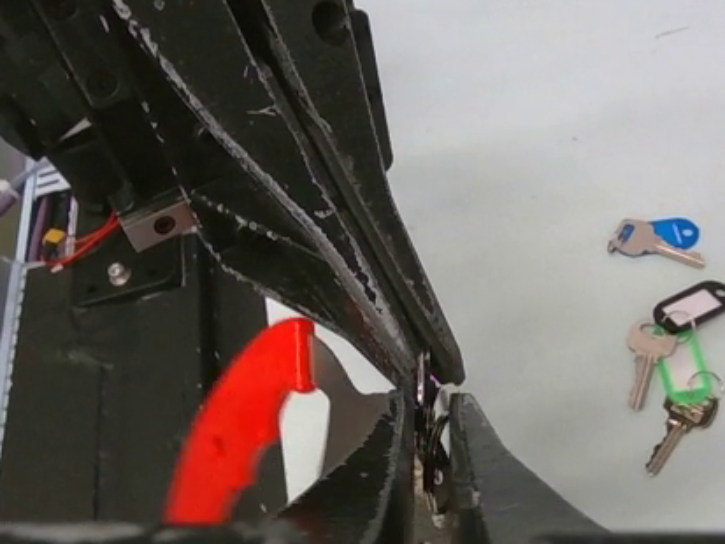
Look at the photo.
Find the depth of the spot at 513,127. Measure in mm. Approximately 462 millimeters.
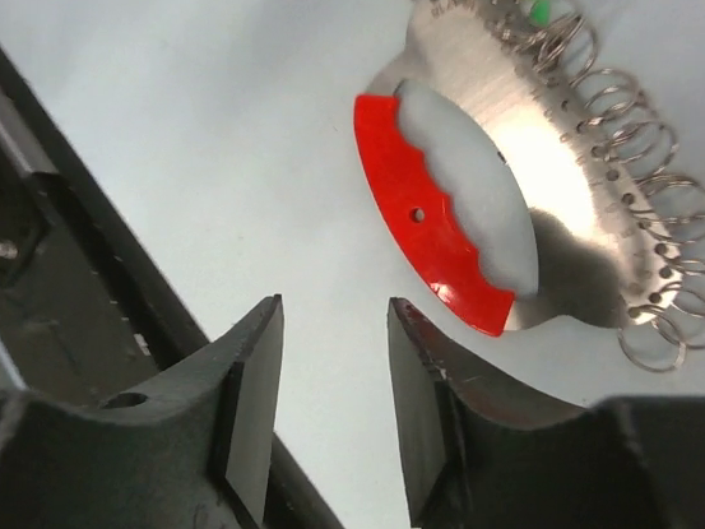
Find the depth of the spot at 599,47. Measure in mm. Approximately 179 millimeters.
